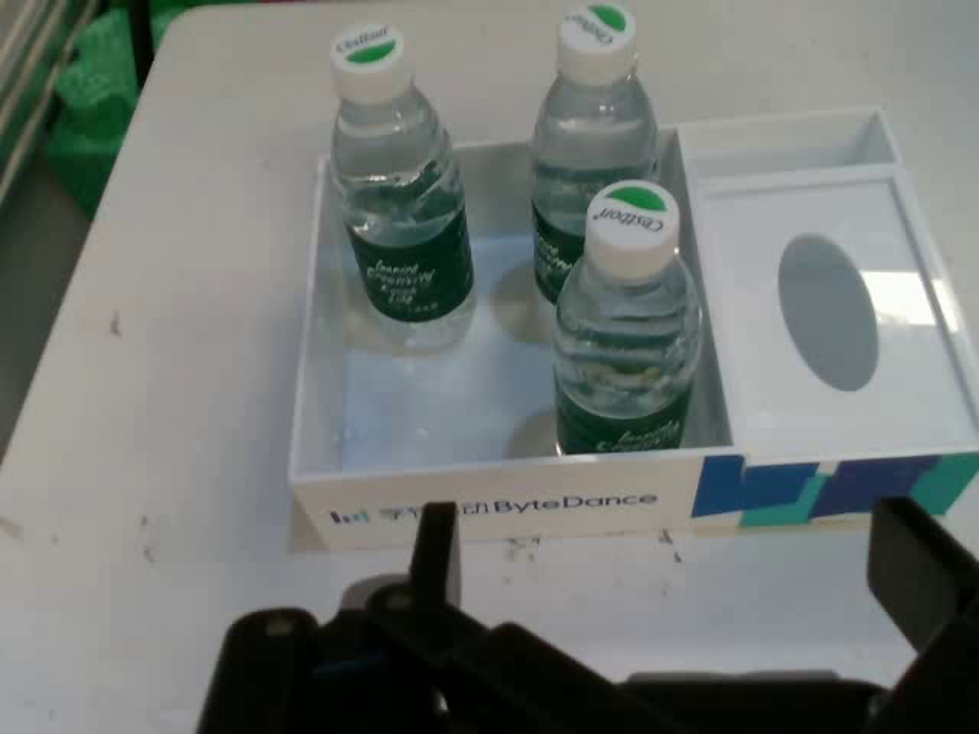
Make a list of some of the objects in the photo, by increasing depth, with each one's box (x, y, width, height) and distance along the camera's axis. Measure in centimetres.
- green object: [606, 187, 61, 24], 32.5 cm
- clear plastic water bottle: [554, 180, 148, 274], 35.0 cm
- green object: [347, 41, 49, 23], 38.1 cm
- clear plastic water bottle: [531, 5, 127, 298], 39.8 cm
- green object: [555, 382, 135, 72], 40.8 cm
- white plastic storage box: [289, 110, 690, 437], 41.1 cm
- green object: [910, 453, 69, 61], 41.4 cm
- clear plastic water bottle: [330, 24, 144, 325], 41.7 cm
- green object: [532, 205, 52, 98], 45.1 cm
- green object: [349, 211, 125, 112], 46.7 cm
- green object: [44, 0, 198, 217], 76.7 cm

